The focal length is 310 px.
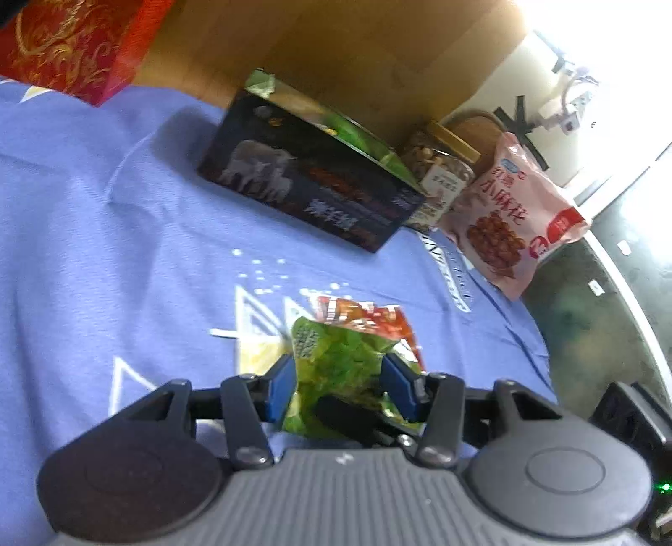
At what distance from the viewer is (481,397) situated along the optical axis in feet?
0.30

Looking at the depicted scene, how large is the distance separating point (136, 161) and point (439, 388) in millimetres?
235

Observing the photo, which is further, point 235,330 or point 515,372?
point 515,372

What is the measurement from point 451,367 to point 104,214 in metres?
0.30

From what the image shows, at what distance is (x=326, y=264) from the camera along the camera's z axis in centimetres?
25.8

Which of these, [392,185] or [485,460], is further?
[392,185]

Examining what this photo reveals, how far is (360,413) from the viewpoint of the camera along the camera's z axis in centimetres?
13.2

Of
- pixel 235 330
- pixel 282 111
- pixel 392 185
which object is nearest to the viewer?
pixel 235 330

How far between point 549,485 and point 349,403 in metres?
0.10

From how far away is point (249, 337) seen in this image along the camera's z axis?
0.17 metres

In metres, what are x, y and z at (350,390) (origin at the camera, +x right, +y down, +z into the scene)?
(0.003, 0.048, 0.142)

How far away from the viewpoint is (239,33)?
267mm

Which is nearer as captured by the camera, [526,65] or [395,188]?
[395,188]

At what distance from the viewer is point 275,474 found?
0.178ft

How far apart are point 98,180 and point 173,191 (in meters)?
0.06

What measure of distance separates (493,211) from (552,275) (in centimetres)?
28.8

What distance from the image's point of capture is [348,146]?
232 millimetres

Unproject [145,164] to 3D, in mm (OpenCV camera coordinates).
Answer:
(-146, -90, 182)

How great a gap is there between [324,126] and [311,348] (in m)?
0.28

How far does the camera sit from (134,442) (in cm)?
5.4

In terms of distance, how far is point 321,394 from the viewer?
141 mm

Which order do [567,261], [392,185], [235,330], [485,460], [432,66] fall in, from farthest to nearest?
[567,261], [432,66], [392,185], [235,330], [485,460]

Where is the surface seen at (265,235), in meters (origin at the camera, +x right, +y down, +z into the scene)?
(-0.060, -0.040, 0.231)
